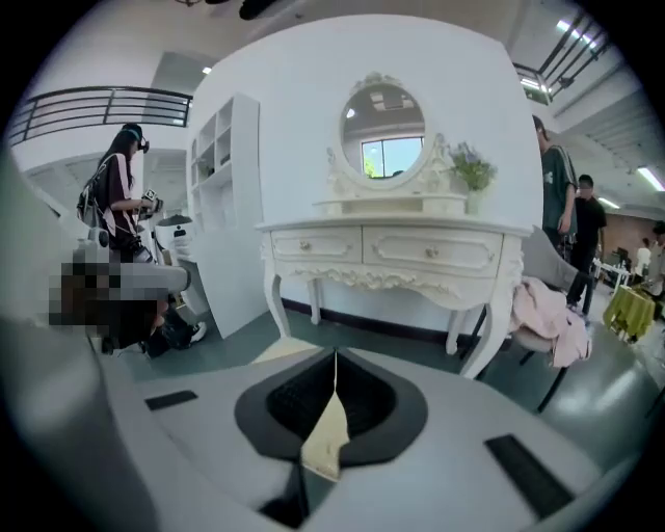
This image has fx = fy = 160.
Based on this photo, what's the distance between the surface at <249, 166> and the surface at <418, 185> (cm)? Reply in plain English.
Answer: roughly 109.3 cm
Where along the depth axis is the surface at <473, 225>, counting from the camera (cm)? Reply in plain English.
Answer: Close to 29.3 cm.
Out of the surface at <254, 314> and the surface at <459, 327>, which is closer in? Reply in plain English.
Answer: The surface at <459, 327> sits closer.
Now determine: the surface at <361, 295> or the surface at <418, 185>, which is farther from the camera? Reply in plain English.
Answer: The surface at <361, 295> is more distant.
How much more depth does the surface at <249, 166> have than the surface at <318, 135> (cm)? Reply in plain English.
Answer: That's about 19.5 cm.
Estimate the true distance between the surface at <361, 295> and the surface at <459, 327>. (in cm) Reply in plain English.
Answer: ~61.1 cm
